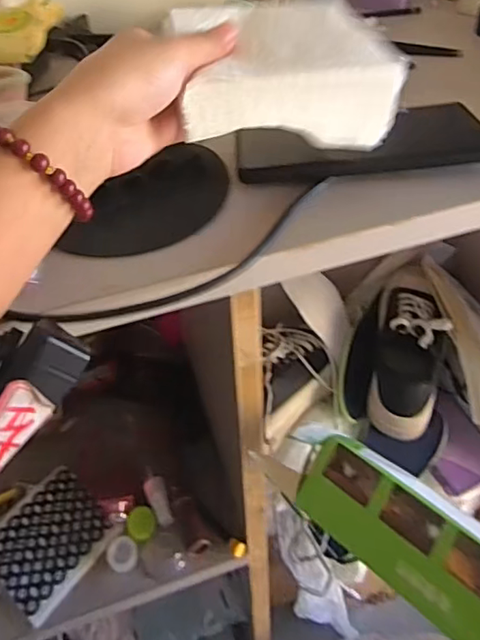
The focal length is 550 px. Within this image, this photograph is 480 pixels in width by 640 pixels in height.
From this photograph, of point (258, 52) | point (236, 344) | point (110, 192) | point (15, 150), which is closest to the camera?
point (15, 150)

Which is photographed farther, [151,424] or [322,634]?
[322,634]

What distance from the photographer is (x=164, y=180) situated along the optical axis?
1.118ft

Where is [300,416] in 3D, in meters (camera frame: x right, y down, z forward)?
(0.083, 0.120, 0.880)

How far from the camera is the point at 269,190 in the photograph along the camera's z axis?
0.347 m

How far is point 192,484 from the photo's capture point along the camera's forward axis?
0.598 m

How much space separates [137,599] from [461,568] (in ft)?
1.103

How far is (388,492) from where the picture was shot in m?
0.309

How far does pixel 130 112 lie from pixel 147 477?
424 millimetres

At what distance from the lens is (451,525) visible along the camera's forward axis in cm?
29.8

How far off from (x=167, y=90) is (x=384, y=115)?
122 mm

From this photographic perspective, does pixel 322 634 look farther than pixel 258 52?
Yes

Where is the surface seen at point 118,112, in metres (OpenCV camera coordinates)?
(-0.055, -0.093, 0.227)

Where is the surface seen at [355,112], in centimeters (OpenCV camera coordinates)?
(6.2, -11.3, 28.1)

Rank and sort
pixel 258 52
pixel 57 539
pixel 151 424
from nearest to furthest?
1. pixel 258 52
2. pixel 57 539
3. pixel 151 424

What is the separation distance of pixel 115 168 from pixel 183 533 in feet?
1.294

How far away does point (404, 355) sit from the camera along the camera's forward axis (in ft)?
2.736

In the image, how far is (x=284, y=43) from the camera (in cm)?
28.5

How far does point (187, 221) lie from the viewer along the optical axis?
357 millimetres

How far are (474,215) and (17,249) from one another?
0.260 metres

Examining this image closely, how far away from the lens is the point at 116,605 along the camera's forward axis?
1.786 ft

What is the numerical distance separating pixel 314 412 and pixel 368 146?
0.625 metres

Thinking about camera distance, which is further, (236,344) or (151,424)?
(151,424)
